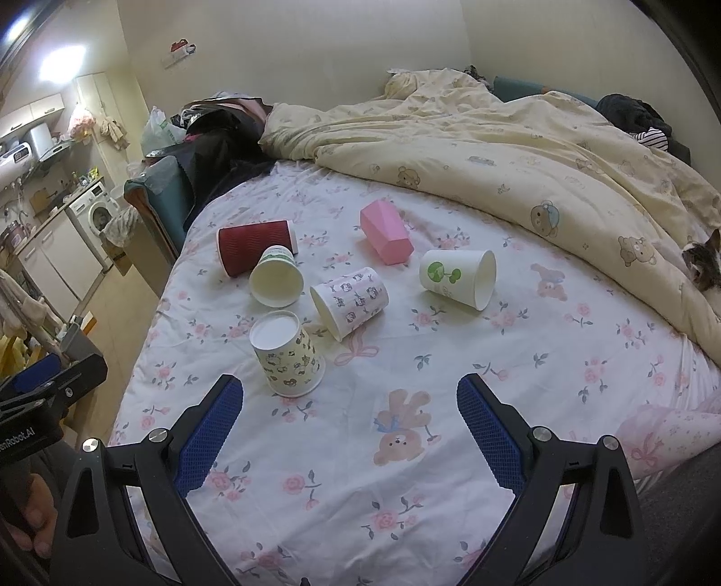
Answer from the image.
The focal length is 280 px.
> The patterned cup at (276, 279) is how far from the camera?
I'd estimate 355 mm.
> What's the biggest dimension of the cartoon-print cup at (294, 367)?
I'd put the cartoon-print cup at (294, 367) at 91 mm.
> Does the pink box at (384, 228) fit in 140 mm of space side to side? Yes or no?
Yes.
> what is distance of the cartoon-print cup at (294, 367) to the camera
Estimated at 257 mm.
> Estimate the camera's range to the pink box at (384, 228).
Its depth is about 387 mm.
